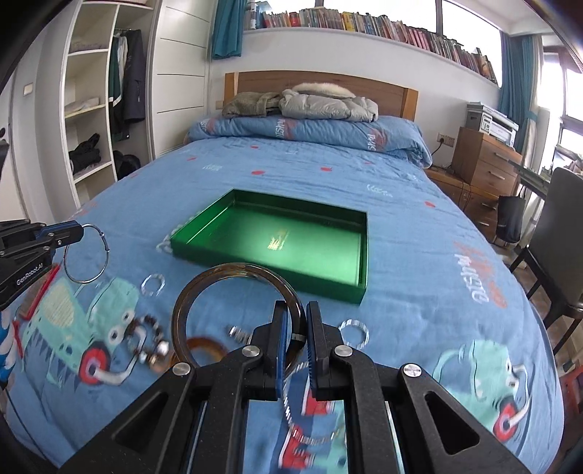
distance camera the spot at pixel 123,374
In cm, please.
17.4 centimetres
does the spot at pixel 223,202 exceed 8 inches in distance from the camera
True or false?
true
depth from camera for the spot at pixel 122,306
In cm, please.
24.4 centimetres
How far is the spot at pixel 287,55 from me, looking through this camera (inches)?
51.2 inches
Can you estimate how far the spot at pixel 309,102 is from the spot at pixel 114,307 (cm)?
133.9 centimetres
